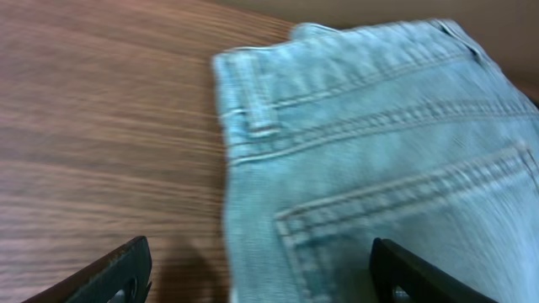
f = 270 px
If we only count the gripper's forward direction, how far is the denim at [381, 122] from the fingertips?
about 5.4 centimeters
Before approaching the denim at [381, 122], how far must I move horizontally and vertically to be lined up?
right: 5.5 centimeters and up: 2.9 centimeters
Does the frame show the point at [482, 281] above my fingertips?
no
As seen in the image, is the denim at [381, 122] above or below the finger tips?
above
